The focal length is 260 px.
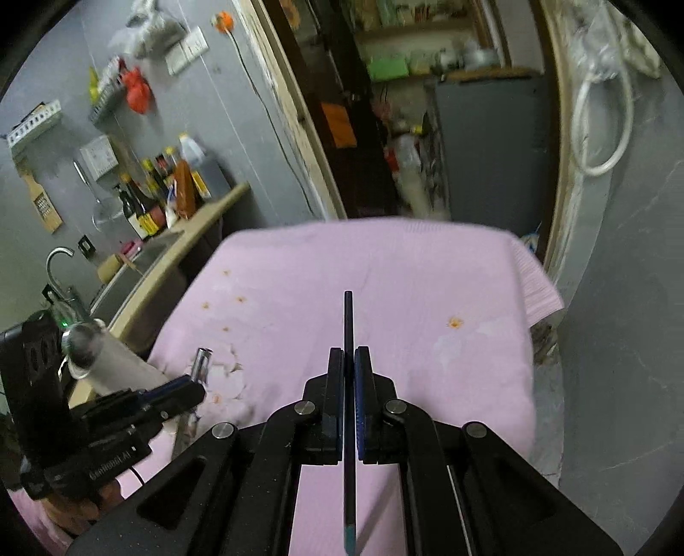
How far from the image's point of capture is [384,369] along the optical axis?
0.212 metres

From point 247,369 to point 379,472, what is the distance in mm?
167

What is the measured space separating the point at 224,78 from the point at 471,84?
0.758 m

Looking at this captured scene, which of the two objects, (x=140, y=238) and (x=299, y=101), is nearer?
(x=299, y=101)

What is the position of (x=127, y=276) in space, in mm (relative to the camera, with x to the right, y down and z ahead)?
(-754, -43, 683)

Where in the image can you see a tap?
(51, 269)

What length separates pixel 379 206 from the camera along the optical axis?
152.3cm

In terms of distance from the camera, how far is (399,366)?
0.210 m

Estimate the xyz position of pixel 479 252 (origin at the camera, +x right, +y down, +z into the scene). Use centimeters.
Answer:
(15.1, -4.0, 26.4)

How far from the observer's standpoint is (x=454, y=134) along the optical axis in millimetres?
749

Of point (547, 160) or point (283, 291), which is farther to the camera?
point (547, 160)

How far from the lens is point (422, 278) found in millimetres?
266

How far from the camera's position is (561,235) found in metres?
0.558

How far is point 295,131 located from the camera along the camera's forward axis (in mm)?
585

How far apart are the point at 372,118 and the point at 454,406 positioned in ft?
4.533

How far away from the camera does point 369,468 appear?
15.8 cm

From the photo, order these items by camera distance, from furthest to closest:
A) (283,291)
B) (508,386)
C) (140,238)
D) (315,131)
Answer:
(140,238)
(315,131)
(283,291)
(508,386)

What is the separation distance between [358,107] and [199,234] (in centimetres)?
104.7
